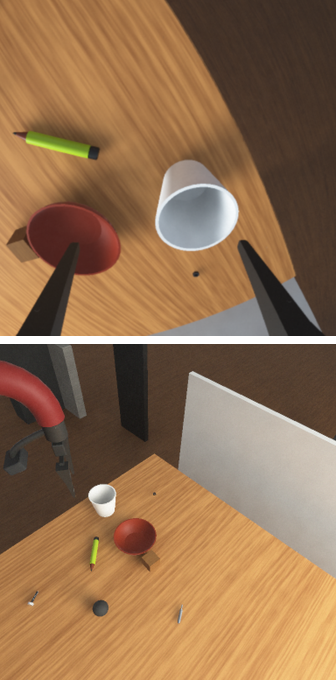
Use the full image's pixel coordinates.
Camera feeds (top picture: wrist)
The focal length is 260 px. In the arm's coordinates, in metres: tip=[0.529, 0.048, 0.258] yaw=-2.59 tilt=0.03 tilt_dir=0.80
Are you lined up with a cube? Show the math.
Cube: pixel (21, 246)
Going straight down, the gripper lands at: (152, 132)
Error right in the image ≈ -0.177 m
Error up in the image ≈ -0.158 m
Image right, in the arm's axes = (cos(yaw), sin(yaw)) = (cos(-2.59), sin(-2.59)) = (-0.852, -0.524)
Image up, in the arm's axes = (-sin(yaw), cos(yaw)) = (0.524, -0.852)
Move = error right · image right + error up · image up = -0.177 · (-0.852, -0.524) + (-0.158) · (0.524, -0.852) = (0.068, 0.227) m
Target = tip + move = (0.529, 0.048) + (0.068, 0.227) = (0.597, 0.275) m
Distance to move = √(0.068² + 0.227²) = 0.237 m
Lined up (within 0.02 m)? 0.237 ≥ 0.02, so no
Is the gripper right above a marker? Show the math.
Marker: pixel (59, 144)
Going straight down, the gripper lands at: (152, 132)
Error right in the image ≈ -0.106 m
Error up in the image ≈ -0.012 m
Image right, in the arm's axes = (cos(yaw), sin(yaw)) = (cos(-2.59), sin(-2.59)) = (-0.852, -0.524)
Image up, in the arm's axes = (-sin(yaw), cos(yaw)) = (0.524, -0.852)
Move = error right · image right + error up · image up = -0.106 · (-0.852, -0.524) + (-0.012) · (0.524, -0.852) = (0.084, 0.066) m
Target = tip + move = (0.529, 0.048) + (0.084, 0.066) = (0.613, 0.114) m
Distance to move = √(0.084² + 0.066²) = 0.107 m
Lined up (within 0.02 m)? 0.107 ≥ 0.02, so no
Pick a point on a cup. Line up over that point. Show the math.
Cup: pixel (194, 208)
Going straight down, the gripper lands at: (152, 132)
Error right in the image ≈ 0.054 m
Error up in the image ≈ -0.090 m
Image right, in the arm's axes = (cos(yaw), sin(yaw)) = (cos(-2.59), sin(-2.59)) = (-0.852, -0.524)
Image up, in the arm's axes = (-sin(yaw), cos(yaw)) = (0.524, -0.852)
Move = error right · image right + error up · image up = 0.054 · (-0.852, -0.524) + (-0.090) · (0.524, -0.852) = (-0.093, 0.048) m
Target = tip + move = (0.529, 0.048) + (-0.093, 0.048) = (0.436, 0.096) m
Distance to move = √((-0.093)² + 0.048²) = 0.105 m
Lined up already (within 0.02 m)? 0.105 ≥ 0.02, so no
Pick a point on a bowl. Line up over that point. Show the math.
Bowl: pixel (73, 227)
Going straight down, the gripper lands at: (152, 132)
Error right in the image ≈ -0.104 m
Error up in the image ≈ -0.141 m
Image right, in the arm's axes = (cos(yaw), sin(yaw)) = (cos(-2.59), sin(-2.59)) = (-0.852, -0.524)
Image up, in the arm's axes = (-sin(yaw), cos(yaw)) = (0.524, -0.852)
Move = error right · image right + error up · image up = -0.104 · (-0.852, -0.524) + (-0.141) · (0.524, -0.852) = (0.015, 0.175) m
Target = tip + move = (0.529, 0.048) + (0.015, 0.175) = (0.544, 0.223) m
Distance to move = √(0.015² + 0.175²) = 0.176 m
Lined up already (within 0.02 m)? 0.176 ≥ 0.02, so no
